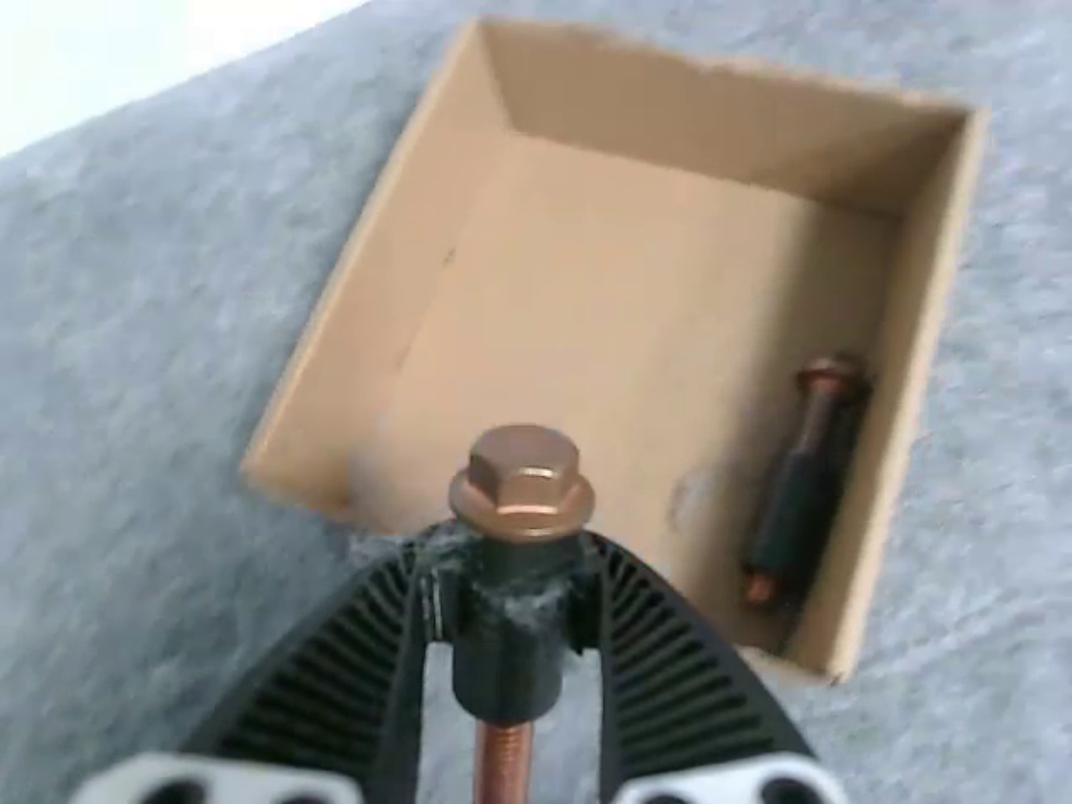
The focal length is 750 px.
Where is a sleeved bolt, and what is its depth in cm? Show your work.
Location: (523, 483)
Endpoints: (450, 492), (583, 475)
Apparent size = sqrt((583 - 450)^2 + (492 - 475)^2) = 134 px
True size: about 1.9 cm
Distance = focal length * true size / apparent size = 750 * 1.9 / 134 = 10.6 cm
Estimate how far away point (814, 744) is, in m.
0.199
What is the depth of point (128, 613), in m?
0.241
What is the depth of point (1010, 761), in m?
0.190
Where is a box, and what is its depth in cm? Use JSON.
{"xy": [670, 103], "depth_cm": 23.8}
